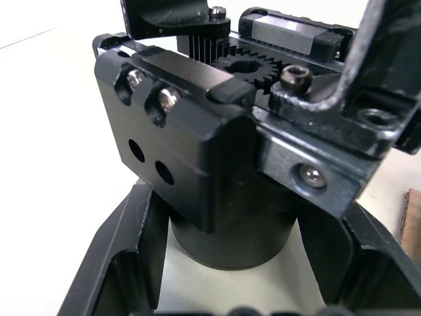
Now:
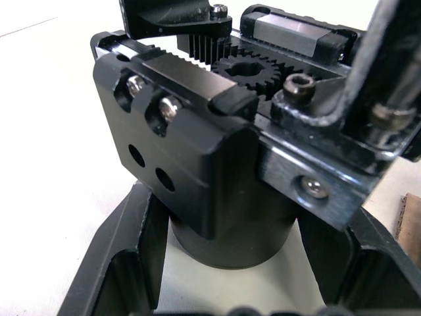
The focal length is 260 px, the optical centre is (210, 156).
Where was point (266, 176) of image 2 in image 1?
[265, 167]
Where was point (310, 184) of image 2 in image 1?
[308, 174]
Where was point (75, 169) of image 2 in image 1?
[76, 174]
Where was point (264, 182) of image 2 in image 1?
[262, 173]
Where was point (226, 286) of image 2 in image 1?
[230, 286]
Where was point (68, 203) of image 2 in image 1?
[69, 208]
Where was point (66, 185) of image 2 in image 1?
[67, 190]
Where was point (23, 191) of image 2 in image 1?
[25, 197]
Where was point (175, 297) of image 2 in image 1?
[175, 299]
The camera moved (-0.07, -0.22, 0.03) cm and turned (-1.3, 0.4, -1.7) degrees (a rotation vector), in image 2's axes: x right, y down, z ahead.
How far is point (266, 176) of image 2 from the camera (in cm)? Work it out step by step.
In image 1: (265, 167)
Lens distortion: small
With the camera's turn undone = (265, 167) rotated by (1.3, -0.4, 1.7) degrees = (263, 163)
Shift in y = 163 − 176 = -13 px
Pixels from centre = 163 − 156 = 7 px
Depth = (focal length × move down − pixels from centre × move ahead) / shift = (260 × (-0.22) − 7 × 0.03) / (-13) = (-57.2 − 0.21) / (-13) = -57.41 / (-13) = 4.4 cm
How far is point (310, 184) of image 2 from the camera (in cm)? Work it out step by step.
In image 1: (308, 174)
Lens distortion: small
With the camera's turn undone = (308, 174) rotated by (1.3, -0.4, 1.7) degrees = (305, 171)
Shift in y = 171 − 184 = -13 px
Pixels from centre = 171 − 156 = 15 px
Depth = (focal length × move down − pixels from centre × move ahead) / shift = (260 × (-0.22) − 15 × 0.03) / (-13) = (-57.2 − 0.45) / (-13) = -57.65 / (-13) = 4.4 cm
